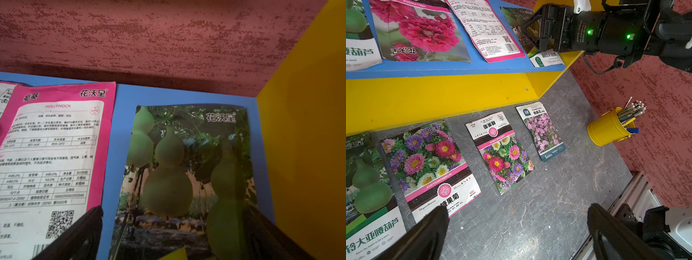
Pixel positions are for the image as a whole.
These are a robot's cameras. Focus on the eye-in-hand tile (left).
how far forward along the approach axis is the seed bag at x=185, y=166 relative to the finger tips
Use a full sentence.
Ignoring sideways offset, the seed bag at x=185, y=166 is ahead of the fingertips along the gripper's pointing direction by 3.9 cm.

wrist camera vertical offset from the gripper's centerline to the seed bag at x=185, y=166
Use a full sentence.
According to the wrist camera, the seed bag at x=185, y=166 sits relative to the claw's center line at 0.5 cm up.

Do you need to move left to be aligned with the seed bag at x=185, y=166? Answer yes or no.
No

